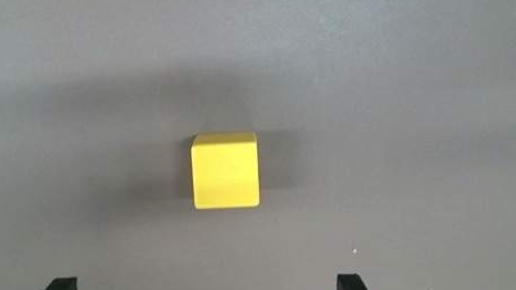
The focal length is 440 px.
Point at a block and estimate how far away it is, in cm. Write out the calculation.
Location: (225, 170)
Edges: (192, 172), (258, 169)
Size in the image = √((258 - 192)² + (172 - 169)²) = 66 px
Real size ≈ 4.9 cm
Depth = focal length · real size / size in the image = 440 · 4.9 / 66 = 32.7 cm
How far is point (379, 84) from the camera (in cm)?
36.5
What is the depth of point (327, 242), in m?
0.386
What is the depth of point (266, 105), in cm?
36.9
